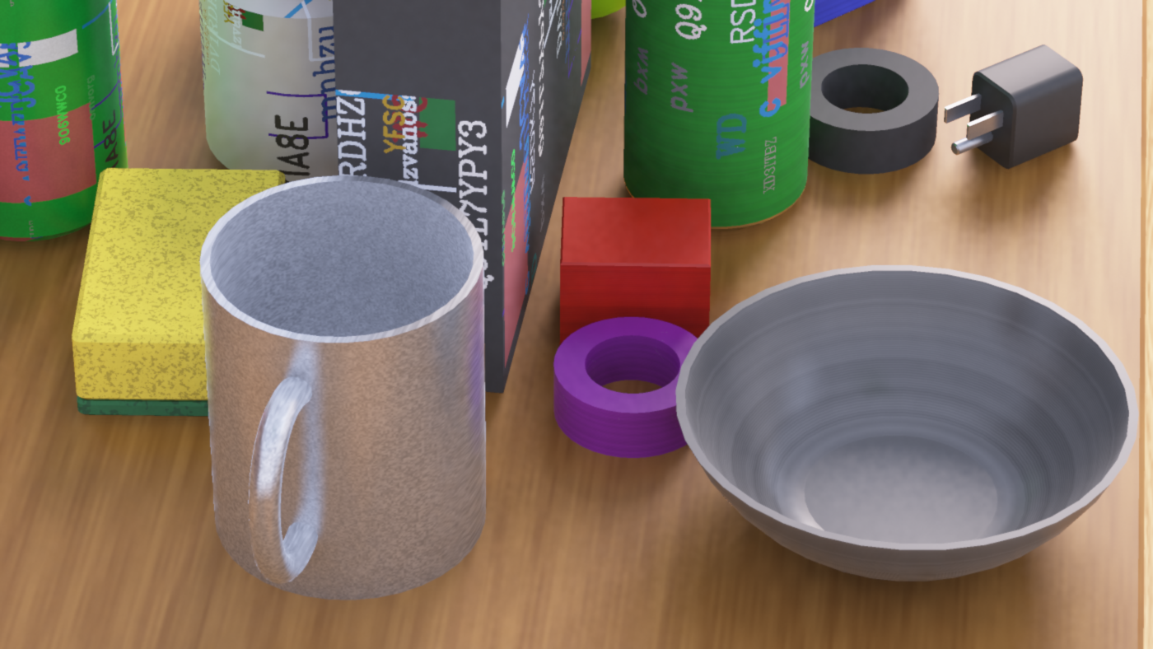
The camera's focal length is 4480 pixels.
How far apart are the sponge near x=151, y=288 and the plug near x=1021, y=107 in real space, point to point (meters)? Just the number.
0.32
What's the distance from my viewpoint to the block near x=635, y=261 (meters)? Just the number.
1.51
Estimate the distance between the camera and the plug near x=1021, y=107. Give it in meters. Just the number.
1.60
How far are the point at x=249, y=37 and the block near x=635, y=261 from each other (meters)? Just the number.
0.16
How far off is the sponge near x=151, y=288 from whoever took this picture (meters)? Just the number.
1.50
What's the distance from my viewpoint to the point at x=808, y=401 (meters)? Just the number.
1.49
